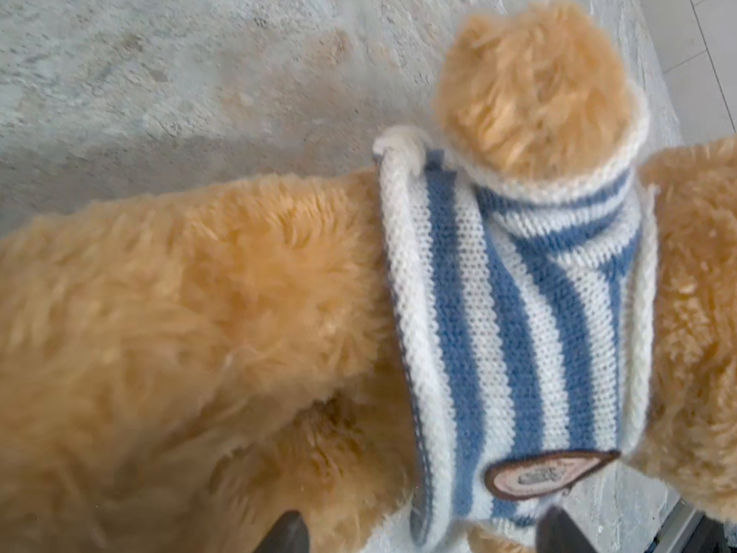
When listing objects in order starting from the image's left edge, does the teddy bear come after or before the gripper?

before

Would the test x > width / 2 evaluate to true for the teddy bear?

no

